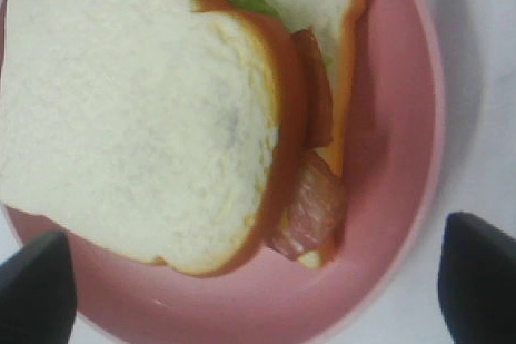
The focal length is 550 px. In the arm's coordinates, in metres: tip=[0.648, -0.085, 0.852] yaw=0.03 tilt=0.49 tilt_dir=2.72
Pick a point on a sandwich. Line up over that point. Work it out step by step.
Sandwich: pixel (140, 109)
Spot straight below the gripper: (345, 171)
Offset right in the image ≈ -0.067 m
Offset up in the image ≈ 0.021 m
Image right, in the arm's axes = (cos(yaw), sin(yaw)) = (cos(0.03), sin(0.03)) = (1.000, 0.030)
Image up, in the arm's axes = (-sin(yaw), cos(yaw)) = (-0.030, 1.000)
Move = offset right × image right + offset up × image up = -0.067 × (1.000, 0.030) + 0.021 × (-0.030, 1.000) = (-0.068, 0.019) m
Goal = tip + move = (0.648, -0.085) + (-0.068, 0.019) = (0.580, -0.066) m
Distance to move = √((-0.068)² + 0.019²) = 0.071 m
Already lined up (within 0.02 m)? 0.071 ≥ 0.02, so no
